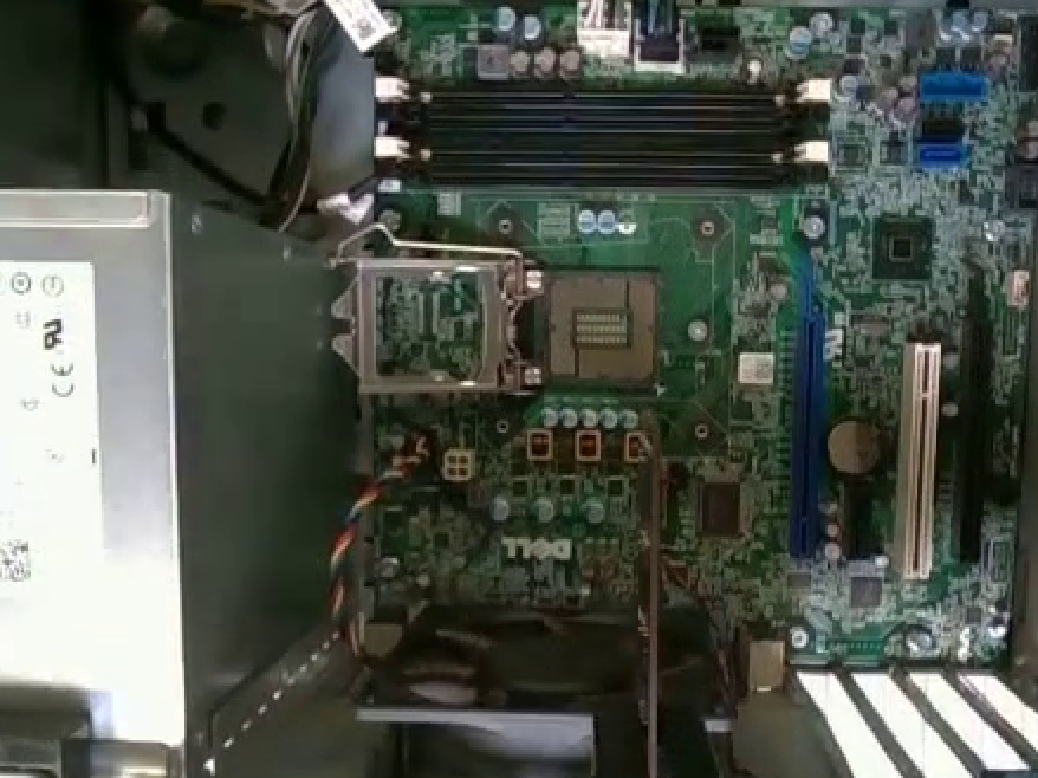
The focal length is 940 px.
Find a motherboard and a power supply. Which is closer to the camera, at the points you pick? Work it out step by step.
Motherboard: pixel (606, 341), depth ≈ 35.0 cm
Power supply: pixel (3, 462), depth ≈ 21.8 cm
Comparison: 21.8 < 35.0
Closer: power supply
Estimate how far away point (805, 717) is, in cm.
31.2
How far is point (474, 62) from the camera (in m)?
0.341
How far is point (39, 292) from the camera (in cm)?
21.4
